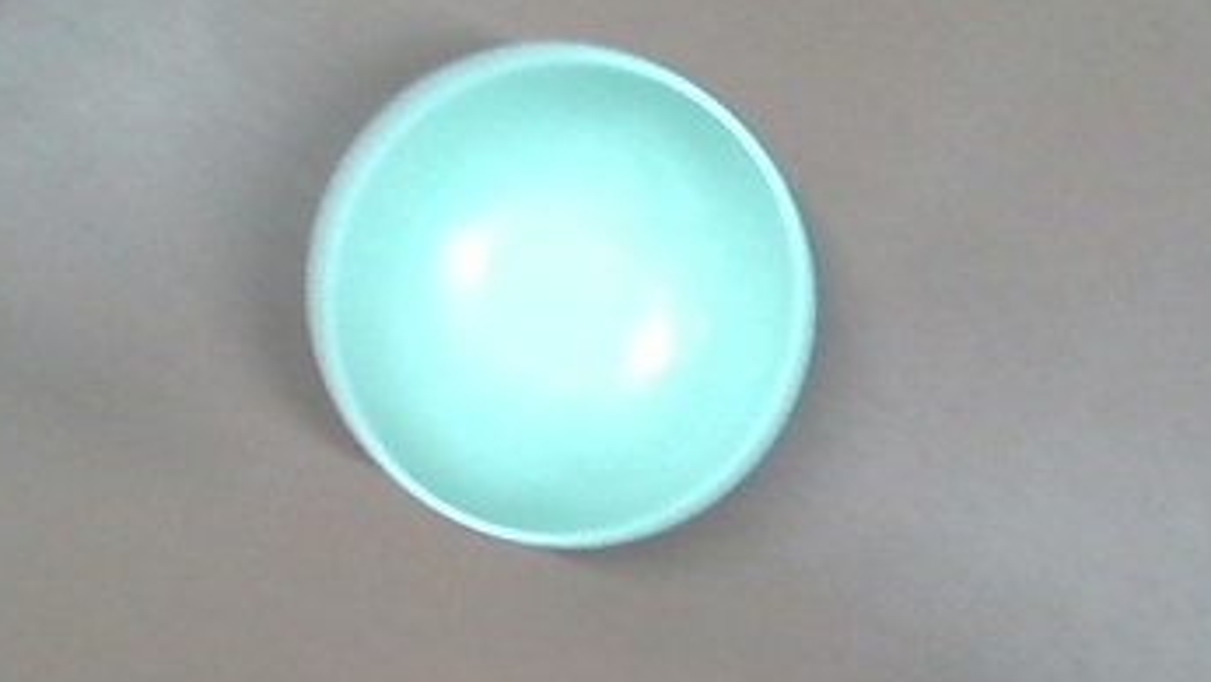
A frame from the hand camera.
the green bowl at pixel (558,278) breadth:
14 cm.
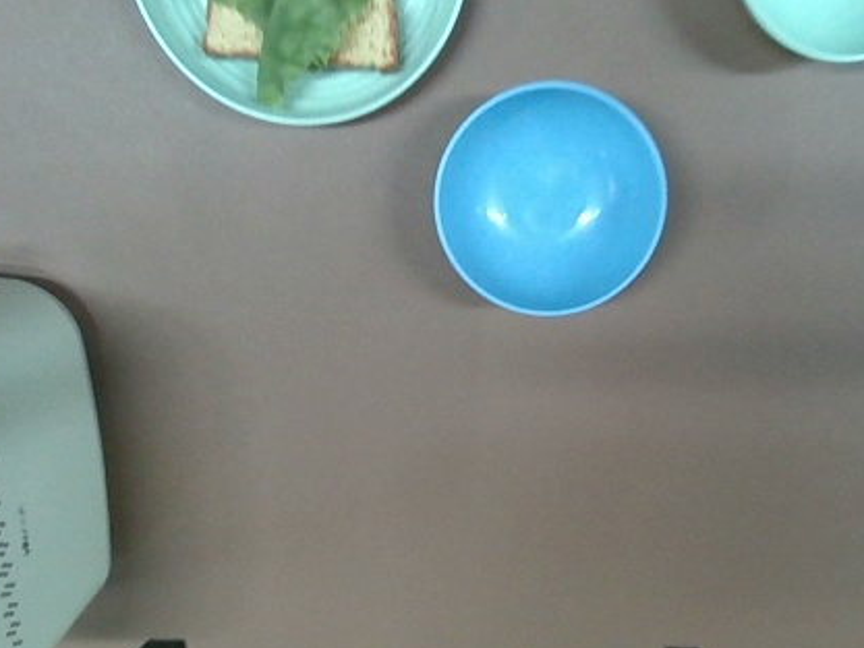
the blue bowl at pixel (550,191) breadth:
14 cm.
